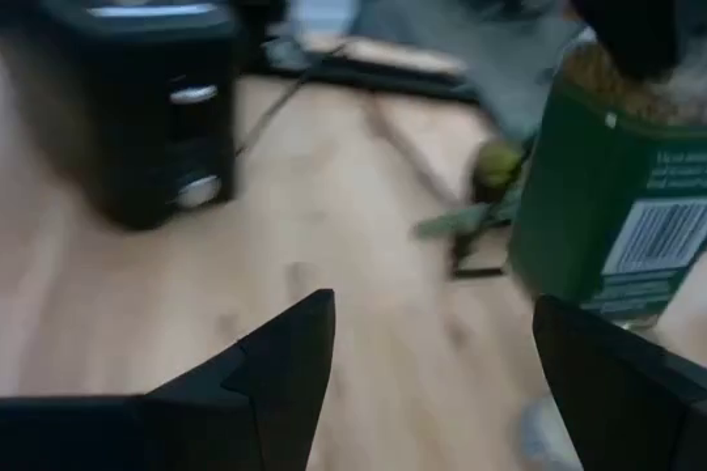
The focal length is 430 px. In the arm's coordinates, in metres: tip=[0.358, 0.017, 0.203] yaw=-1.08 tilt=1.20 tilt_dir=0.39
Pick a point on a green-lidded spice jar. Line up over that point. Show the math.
Green-lidded spice jar: pixel (652, 145)
Going straight down, the gripper lands: below the image
Offset right in the image ≈ 0.035 m
Offset up in the image ≈ 0.015 m
Image right, in the arm's axes = (cos(yaw), sin(yaw)) = (cos(-1.08), sin(-1.08)) = (0.471, -0.882)
Image up, in the arm's axes = (-sin(yaw), cos(yaw)) = (0.882, 0.471)
Move = offset right * image right + offset up * image up = 0.035 * (0.471, -0.882) + 0.015 * (0.882, 0.471) = (0.030, -0.024) m
Goal = tip + move = (0.358, 0.017) + (0.030, -0.024) = (0.388, -0.007) m
Length of the move = sqrt(0.030^2 + (-0.024)^2) = 0.038 m
Lined up already (within 0.02 m)? 0.038 >= 0.02, so no
